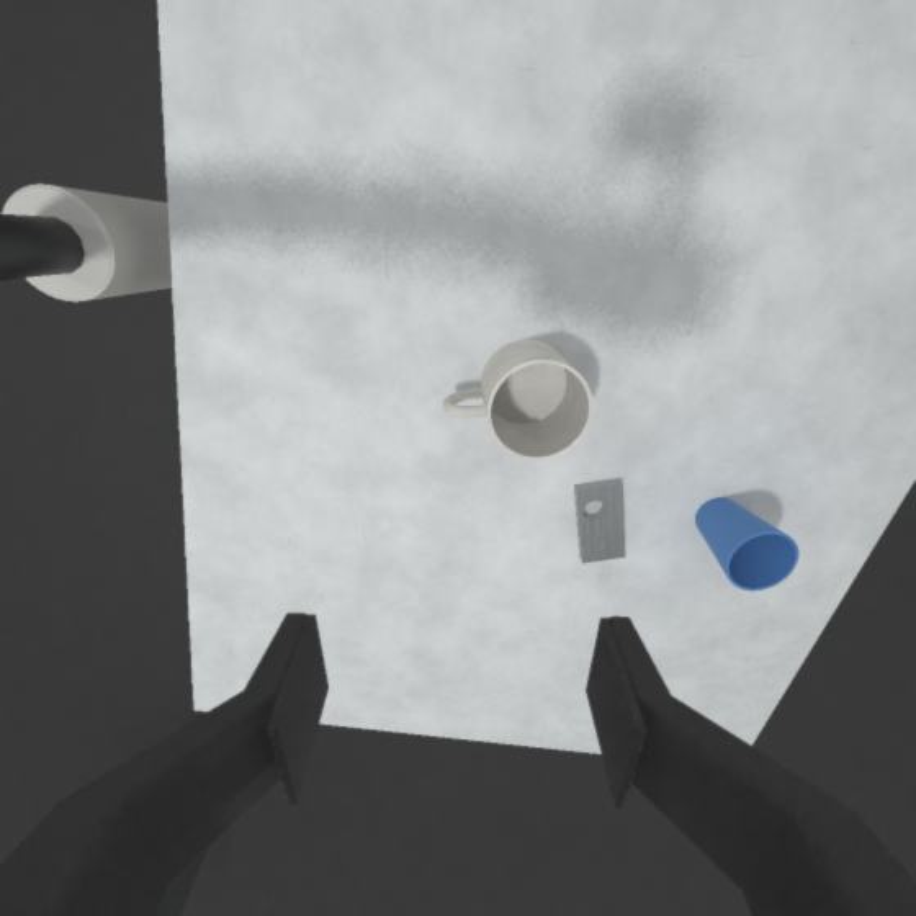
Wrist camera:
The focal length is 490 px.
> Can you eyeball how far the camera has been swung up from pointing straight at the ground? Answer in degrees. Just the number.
24
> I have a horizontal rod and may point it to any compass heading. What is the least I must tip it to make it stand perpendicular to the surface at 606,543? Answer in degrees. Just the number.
90
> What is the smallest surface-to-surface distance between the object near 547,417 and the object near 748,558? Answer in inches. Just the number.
7.6
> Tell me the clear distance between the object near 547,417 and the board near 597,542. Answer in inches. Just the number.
3.3
